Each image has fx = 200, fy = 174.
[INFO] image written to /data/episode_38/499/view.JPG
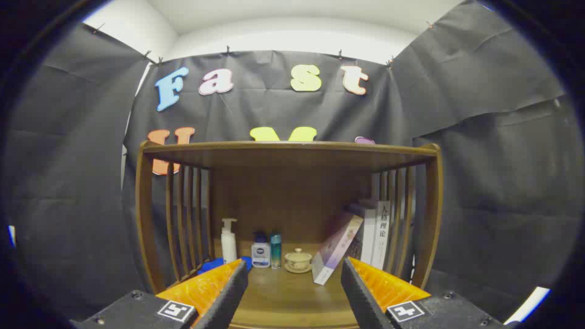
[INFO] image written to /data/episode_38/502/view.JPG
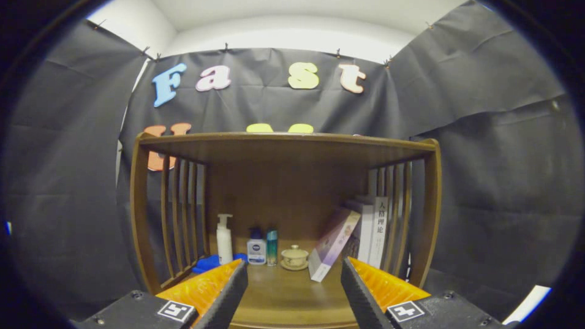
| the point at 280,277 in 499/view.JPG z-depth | 49.0 cm |
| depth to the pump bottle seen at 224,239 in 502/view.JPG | 51.9 cm |
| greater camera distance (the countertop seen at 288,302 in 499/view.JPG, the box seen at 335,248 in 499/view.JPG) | The box |
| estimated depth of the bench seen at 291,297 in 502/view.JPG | 35.5 cm |
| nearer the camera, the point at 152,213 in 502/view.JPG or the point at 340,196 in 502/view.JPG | The point at 340,196 in 502/view.JPG |
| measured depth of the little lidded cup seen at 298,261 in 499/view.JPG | 51.0 cm |
